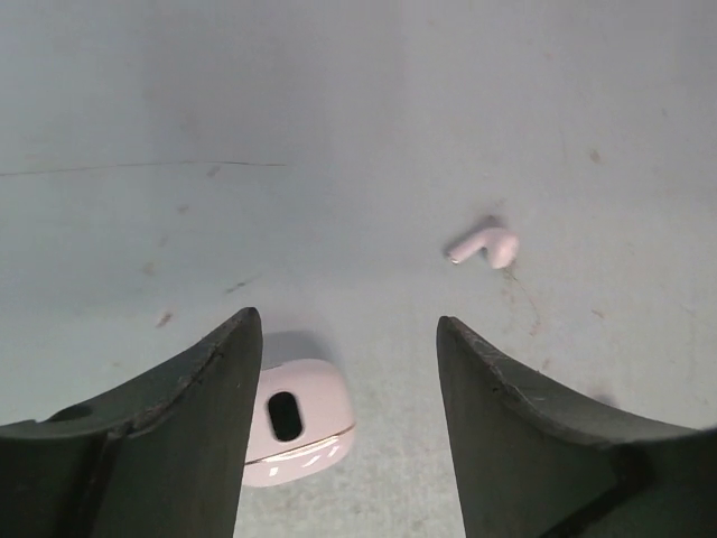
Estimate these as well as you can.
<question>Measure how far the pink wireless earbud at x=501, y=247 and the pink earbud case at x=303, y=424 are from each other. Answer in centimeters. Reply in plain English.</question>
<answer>Roughly 11.3 cm in a straight line.</answer>
